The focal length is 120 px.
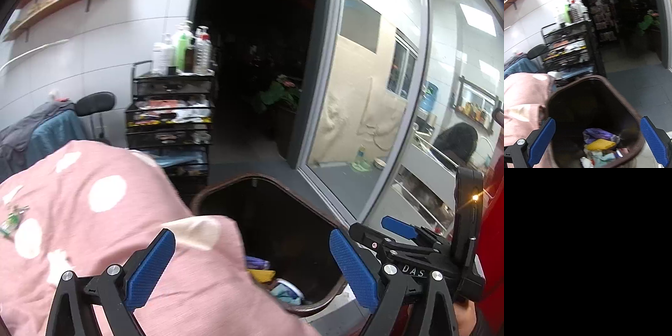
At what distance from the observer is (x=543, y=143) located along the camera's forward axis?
81 mm

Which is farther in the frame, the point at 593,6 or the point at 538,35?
the point at 593,6

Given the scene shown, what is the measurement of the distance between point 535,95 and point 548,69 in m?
0.465

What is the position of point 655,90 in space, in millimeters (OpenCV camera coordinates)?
(746, 69, 1113)

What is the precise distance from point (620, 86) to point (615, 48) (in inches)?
52.94

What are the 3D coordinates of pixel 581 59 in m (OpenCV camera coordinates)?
(-0.044, -0.157, 0.719)

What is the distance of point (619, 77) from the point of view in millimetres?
1508

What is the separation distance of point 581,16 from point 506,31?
51.78 inches

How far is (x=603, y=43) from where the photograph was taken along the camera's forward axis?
3.024m

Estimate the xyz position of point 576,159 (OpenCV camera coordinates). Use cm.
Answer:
(-4.7, 26.5, 34.5)

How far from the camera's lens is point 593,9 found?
2.735 m

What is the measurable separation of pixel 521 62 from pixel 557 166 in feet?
4.269

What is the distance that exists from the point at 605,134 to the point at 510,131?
1.194ft

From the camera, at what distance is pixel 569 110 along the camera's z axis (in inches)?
16.52

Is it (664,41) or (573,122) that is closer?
(573,122)

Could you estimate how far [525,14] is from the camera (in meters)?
1.114

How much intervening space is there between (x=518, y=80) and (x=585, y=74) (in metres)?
0.482

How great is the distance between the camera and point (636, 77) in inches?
55.06

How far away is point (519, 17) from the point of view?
1136 millimetres

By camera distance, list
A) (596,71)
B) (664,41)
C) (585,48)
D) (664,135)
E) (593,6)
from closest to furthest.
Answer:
1. (664,135)
2. (585,48)
3. (596,71)
4. (664,41)
5. (593,6)

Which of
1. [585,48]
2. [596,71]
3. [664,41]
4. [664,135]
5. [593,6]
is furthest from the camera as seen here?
[593,6]

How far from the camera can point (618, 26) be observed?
3032 millimetres

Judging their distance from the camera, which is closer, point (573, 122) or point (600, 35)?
point (573, 122)
